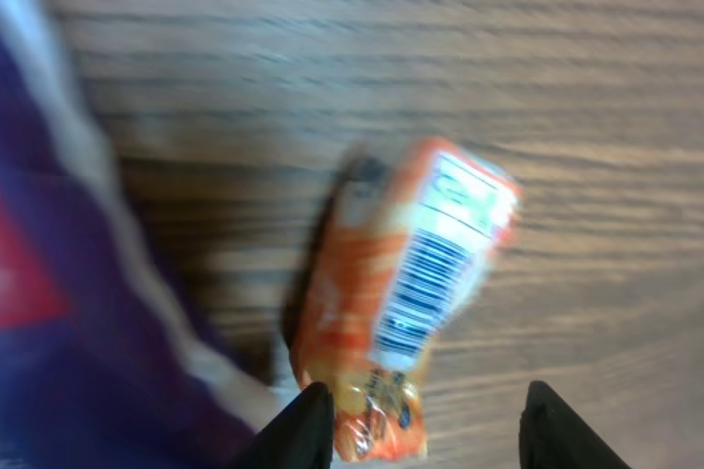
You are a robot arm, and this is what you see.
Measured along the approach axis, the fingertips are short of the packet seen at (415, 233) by 1.3 in.
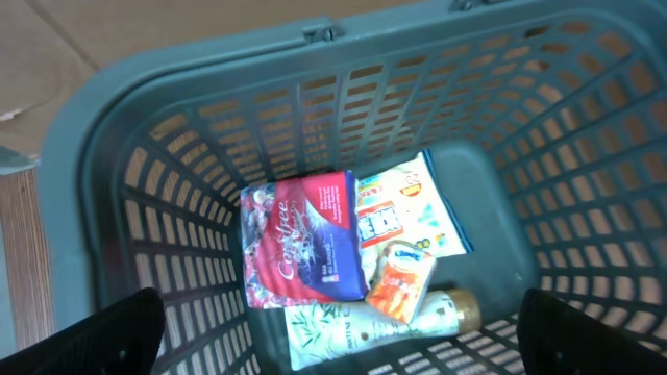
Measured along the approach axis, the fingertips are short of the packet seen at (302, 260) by 8.1 in.
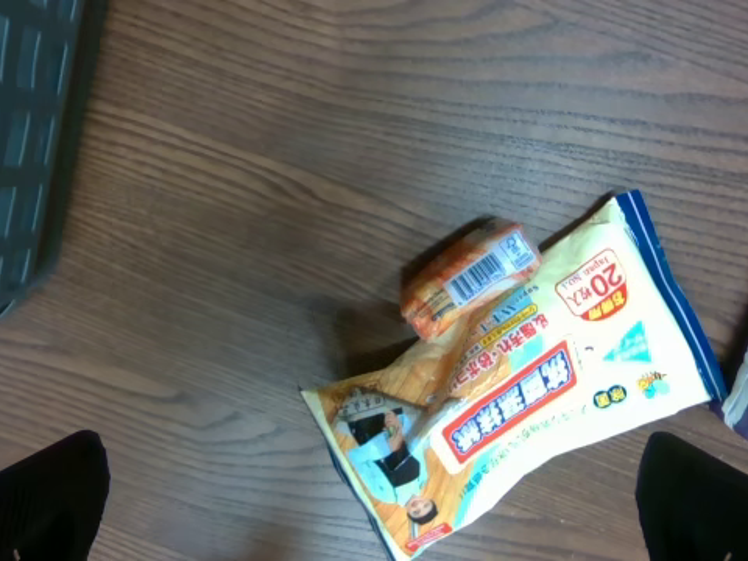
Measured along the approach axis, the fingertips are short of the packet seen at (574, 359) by 6.5 in.
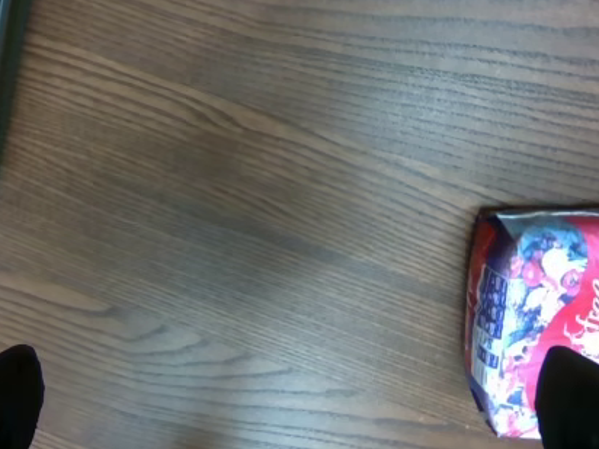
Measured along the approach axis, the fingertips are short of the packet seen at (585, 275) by 5.4 in.
